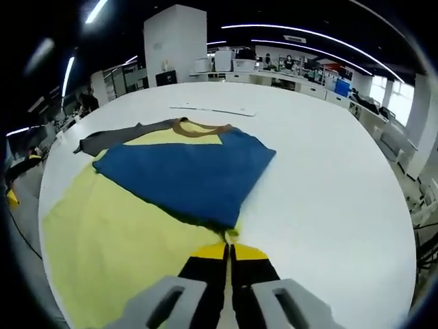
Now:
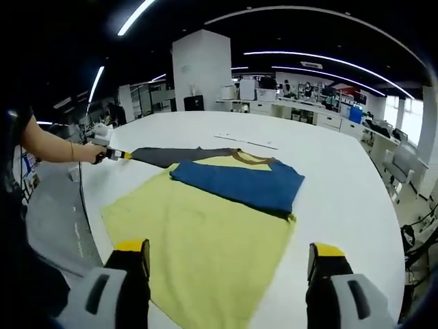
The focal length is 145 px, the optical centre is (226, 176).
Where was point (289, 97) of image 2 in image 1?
[269, 70]
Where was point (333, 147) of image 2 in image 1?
[324, 115]
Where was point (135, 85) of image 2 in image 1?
[108, 70]
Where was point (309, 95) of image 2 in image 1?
[291, 68]
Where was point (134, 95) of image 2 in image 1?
[108, 80]
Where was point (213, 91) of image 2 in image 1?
[187, 66]
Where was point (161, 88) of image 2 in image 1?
[135, 69]
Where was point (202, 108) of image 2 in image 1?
[175, 83]
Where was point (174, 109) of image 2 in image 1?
[146, 87]
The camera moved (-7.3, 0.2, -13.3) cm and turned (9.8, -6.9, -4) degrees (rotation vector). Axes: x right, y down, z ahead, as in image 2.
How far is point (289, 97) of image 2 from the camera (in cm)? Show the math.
Same point in image 1: (269, 70)
Lens distortion: too large to triangulate
Depth by eye: about 432.8 cm
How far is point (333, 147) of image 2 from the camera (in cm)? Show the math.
Same point in image 1: (324, 115)
Lens distortion: too large to triangulate
Depth by eye: about 51.8 cm
